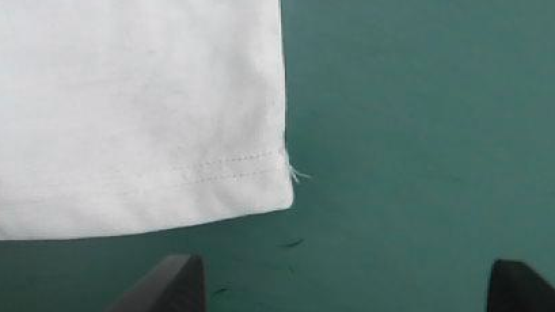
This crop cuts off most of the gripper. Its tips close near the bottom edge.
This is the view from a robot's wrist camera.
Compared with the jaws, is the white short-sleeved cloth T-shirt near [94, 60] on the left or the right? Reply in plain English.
The white short-sleeved cloth T-shirt? left.
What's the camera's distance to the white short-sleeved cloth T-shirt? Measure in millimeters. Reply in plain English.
The camera is 226 millimetres from the white short-sleeved cloth T-shirt.
